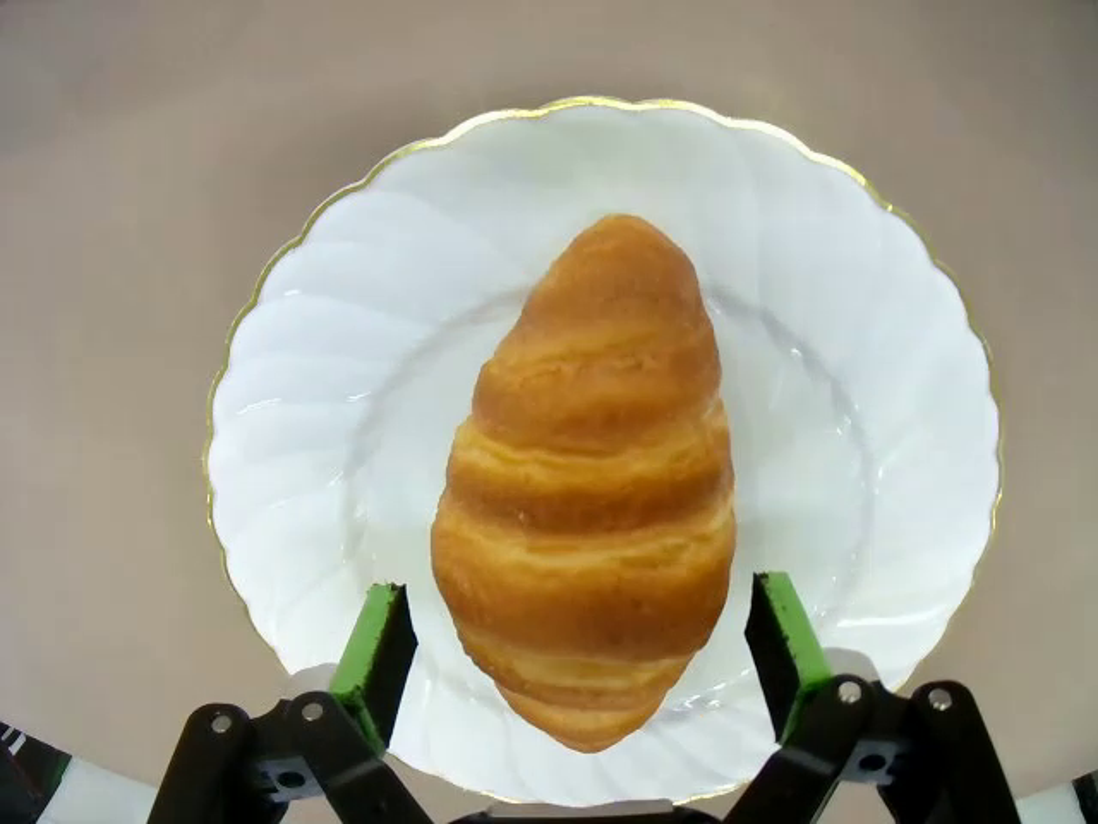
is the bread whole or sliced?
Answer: whole, not sliced
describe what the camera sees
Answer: A golden-brown rolled bread sits on a white scalloped plate with a gold rim, on a brownish surface, with black and green gripper fingers at the bottom.
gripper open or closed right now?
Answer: The gripper is open.
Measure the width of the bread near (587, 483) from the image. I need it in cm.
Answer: Around 6.2 centimetres.
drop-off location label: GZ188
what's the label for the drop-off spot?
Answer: GZ188
